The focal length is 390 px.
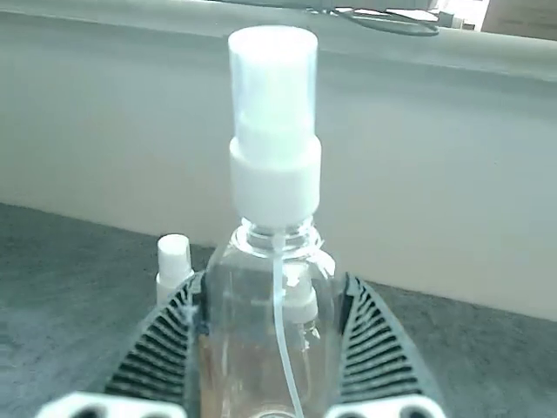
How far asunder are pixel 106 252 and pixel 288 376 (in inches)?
15.26

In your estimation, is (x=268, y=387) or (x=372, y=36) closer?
(x=268, y=387)

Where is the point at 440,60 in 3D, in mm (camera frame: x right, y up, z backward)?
(124, 121, -320)

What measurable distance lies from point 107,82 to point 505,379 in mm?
479

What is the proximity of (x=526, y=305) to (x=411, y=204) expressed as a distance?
0.166 metres

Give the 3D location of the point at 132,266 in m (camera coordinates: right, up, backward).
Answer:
(-0.169, -0.061, -0.427)

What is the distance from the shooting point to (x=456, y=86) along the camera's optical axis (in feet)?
1.132

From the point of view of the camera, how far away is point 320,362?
118 millimetres

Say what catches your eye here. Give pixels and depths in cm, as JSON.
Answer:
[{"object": "upright bottle", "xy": [252, 330], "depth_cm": 11.1}]

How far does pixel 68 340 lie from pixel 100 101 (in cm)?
25.1

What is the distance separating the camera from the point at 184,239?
0.734ft

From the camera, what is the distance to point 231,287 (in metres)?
0.109

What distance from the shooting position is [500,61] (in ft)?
1.020

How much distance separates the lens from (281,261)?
10.3 centimetres

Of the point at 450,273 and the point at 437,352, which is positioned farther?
the point at 450,273

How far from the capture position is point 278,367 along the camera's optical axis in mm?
115

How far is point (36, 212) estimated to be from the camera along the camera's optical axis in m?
0.503

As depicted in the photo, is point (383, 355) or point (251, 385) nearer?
point (383, 355)
